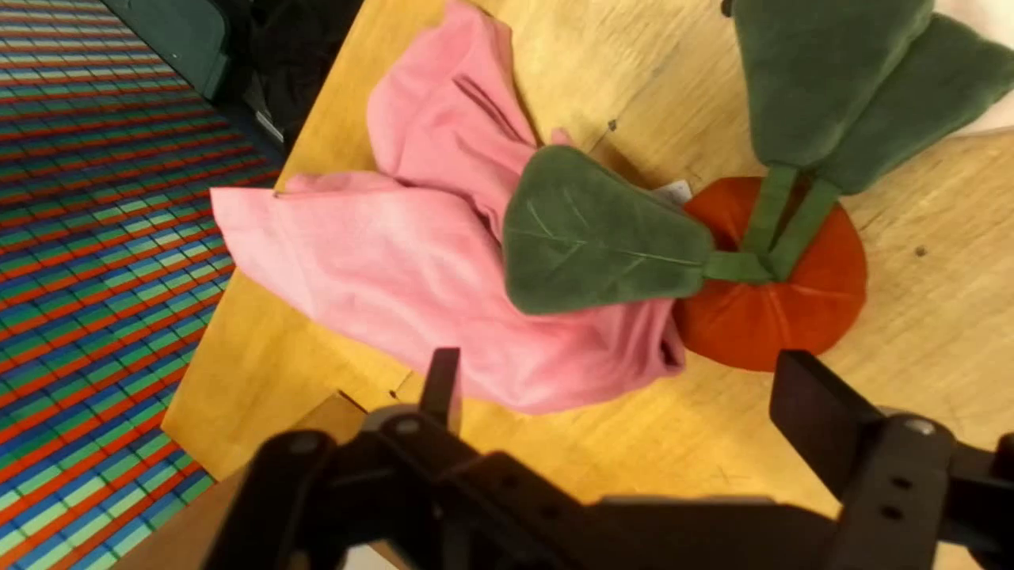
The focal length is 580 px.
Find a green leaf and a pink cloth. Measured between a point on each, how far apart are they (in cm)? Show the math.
Green leaf: at (604, 248), depth ≈ 21.2 cm
Pink cloth: at (371, 246), depth ≈ 25.7 cm
Offset in the image plane ≈ 9.6 cm
Depth offset = 25.7 − 21.2 = 4.5 cm
Straight-line distance = √(offset in the image plane² + depth offset²) = √(9.6² + 4.5²) = 10.6 cm
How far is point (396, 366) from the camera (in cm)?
38.7
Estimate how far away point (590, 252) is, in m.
0.214
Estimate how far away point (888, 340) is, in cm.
27.0
